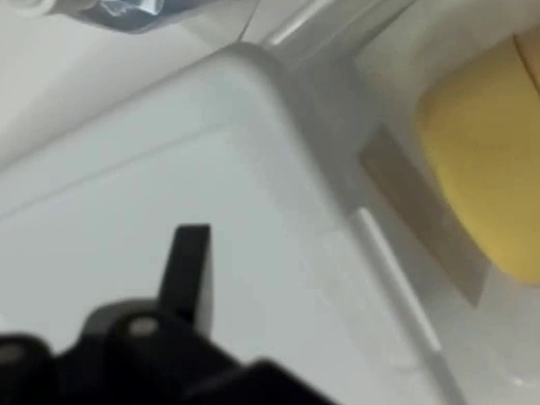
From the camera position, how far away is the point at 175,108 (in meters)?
0.27

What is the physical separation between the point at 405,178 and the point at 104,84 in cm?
17.5

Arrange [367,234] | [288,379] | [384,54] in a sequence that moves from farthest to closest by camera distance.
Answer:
1. [384,54]
2. [367,234]
3. [288,379]

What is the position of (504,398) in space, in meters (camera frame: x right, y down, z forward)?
(0.125, 0.104, 0.411)

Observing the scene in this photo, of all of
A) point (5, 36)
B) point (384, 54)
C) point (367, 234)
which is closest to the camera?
point (367, 234)

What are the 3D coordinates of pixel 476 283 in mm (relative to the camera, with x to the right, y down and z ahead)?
(106, 41, 393)

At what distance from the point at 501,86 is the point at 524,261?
6.8cm

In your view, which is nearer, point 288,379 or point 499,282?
point 288,379

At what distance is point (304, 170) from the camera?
259mm

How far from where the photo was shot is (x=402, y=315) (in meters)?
0.27

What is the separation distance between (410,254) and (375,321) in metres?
0.13

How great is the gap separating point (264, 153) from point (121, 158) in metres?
0.07

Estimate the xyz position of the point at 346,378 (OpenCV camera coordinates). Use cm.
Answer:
(2.9, 6.6, 29.0)

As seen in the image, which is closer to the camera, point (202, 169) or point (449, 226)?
point (202, 169)

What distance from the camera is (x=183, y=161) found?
28.3 centimetres

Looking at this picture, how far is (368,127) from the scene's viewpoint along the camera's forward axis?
1.241ft

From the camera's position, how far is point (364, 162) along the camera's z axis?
382 millimetres

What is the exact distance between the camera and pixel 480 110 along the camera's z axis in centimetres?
28.9

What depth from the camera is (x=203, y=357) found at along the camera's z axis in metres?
0.11

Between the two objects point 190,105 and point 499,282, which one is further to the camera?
point 499,282

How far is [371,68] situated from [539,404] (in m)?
0.20

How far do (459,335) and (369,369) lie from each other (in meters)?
0.14

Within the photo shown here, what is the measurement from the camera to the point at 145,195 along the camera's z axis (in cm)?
30.2
